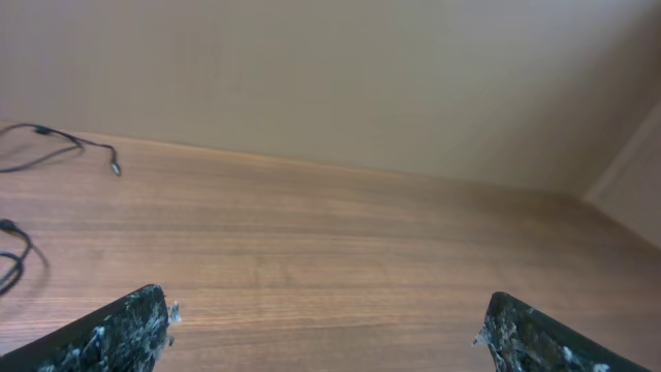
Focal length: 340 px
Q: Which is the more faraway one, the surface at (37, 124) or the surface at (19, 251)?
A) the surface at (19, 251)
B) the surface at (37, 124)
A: B
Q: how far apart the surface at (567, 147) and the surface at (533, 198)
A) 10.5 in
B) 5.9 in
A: B
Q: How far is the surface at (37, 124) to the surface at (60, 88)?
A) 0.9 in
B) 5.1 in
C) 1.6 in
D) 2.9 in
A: D
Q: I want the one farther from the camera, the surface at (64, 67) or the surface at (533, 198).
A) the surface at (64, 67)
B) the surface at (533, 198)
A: B
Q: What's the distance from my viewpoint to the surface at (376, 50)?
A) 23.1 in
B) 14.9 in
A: A
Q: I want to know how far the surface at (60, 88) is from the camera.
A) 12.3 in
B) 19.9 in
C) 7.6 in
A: B
